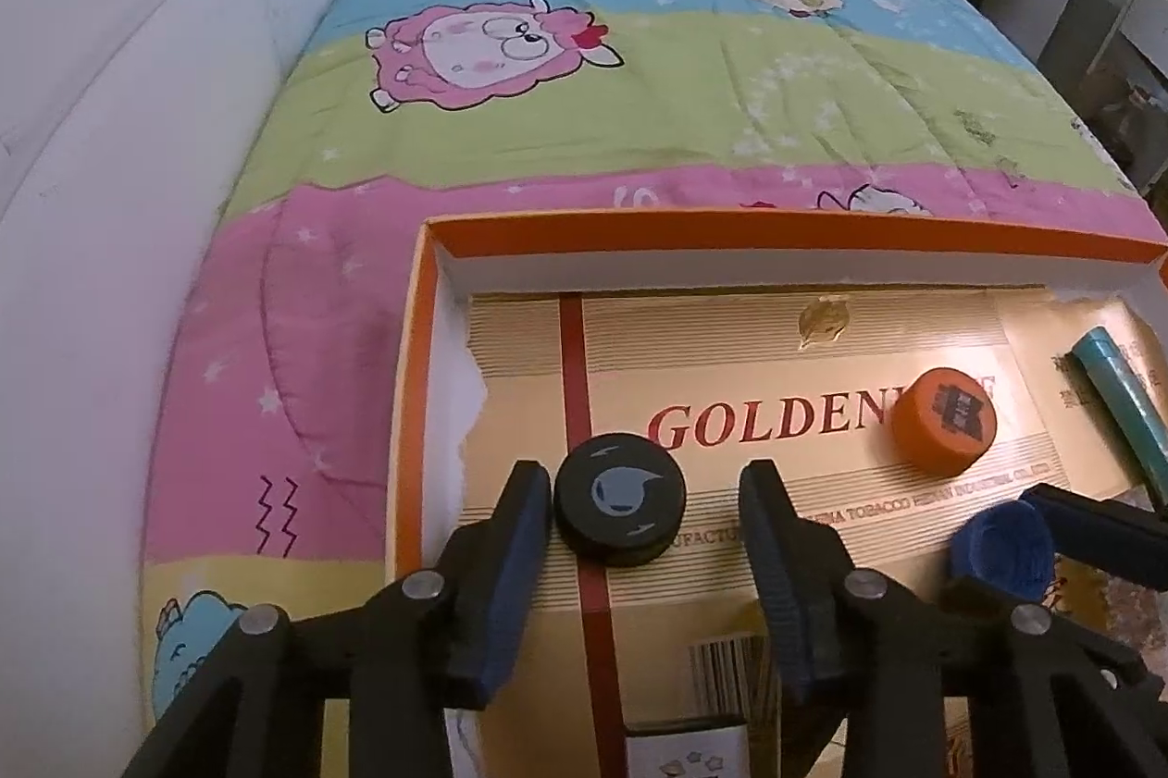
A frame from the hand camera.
Q: distance between the cartoon-print quilt at pixel (550, 55) and the Hello Kitty lighter at pixel (689, 774)? Measure in inches. Just the number. 10.4
Teleop here, how wide is the black cap at pixel (621, 490) so I can set the jaws? Measure in inches. Just the number. 1.1
I'm trying to figure out if the yellow-orange cap at pixel (945, 424) or the Hello Kitty lighter is closer to the camera. Which? Hello Kitty lighter
